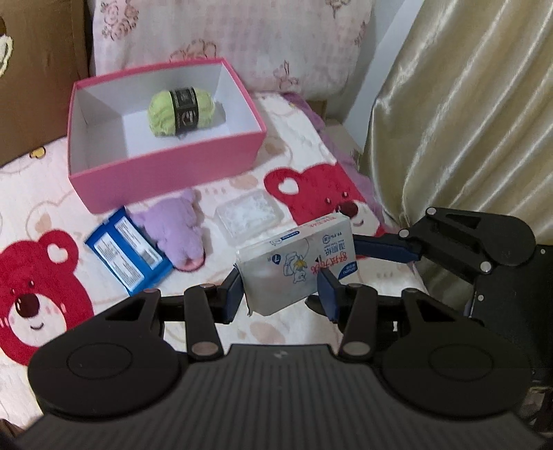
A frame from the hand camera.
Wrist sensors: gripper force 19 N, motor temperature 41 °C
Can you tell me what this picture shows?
A black gripper holds a small white and blue packet above a floral cloth, where a pink box with a green ball of yarn in it sits near a purple plush toy, a blue packet and a clear plastic packet.
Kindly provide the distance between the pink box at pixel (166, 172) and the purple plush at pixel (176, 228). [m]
0.079 meters
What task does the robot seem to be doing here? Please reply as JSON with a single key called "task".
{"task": "picking up small items from a patterned cloth, probably to put them in the pink box"}
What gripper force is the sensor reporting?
19 N
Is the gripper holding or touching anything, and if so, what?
It is holding a small white packet with blue markings and a little cartoon figure on it.
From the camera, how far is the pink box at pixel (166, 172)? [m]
0.336 meters
